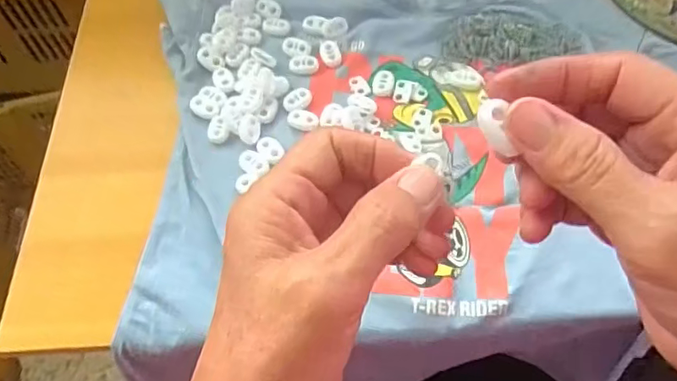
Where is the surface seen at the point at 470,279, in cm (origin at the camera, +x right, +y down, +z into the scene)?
(7.9, 5.3, 32.2)

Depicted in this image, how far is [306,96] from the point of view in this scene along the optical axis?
392mm

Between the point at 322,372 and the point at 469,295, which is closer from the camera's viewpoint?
the point at 322,372

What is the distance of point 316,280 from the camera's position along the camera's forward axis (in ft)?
0.536

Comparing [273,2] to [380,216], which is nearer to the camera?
[380,216]

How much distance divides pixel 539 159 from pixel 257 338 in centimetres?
11.5

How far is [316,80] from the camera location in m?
0.403

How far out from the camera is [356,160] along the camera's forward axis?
20.8 centimetres

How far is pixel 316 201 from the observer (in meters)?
0.206

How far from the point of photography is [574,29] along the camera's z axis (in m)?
0.414

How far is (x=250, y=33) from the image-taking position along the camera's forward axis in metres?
0.423

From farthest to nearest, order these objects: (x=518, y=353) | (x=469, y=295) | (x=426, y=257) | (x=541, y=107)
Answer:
(x=518, y=353) > (x=469, y=295) > (x=426, y=257) > (x=541, y=107)

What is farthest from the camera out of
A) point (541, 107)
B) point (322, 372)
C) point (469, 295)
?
point (469, 295)

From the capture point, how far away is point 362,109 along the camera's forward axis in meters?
0.386

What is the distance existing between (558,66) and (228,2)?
31.1 cm

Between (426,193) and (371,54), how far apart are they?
0.244 meters

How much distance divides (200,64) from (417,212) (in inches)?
10.96

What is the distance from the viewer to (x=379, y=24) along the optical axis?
42.5 cm

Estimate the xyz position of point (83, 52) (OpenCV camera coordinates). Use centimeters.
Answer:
(-19.9, -10.8, 41.9)

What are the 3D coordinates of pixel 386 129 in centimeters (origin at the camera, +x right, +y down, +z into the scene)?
(3.4, -4.3, 38.1)

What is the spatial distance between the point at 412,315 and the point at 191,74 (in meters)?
0.239

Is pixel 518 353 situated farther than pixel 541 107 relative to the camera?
Yes

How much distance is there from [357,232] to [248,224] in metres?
0.040
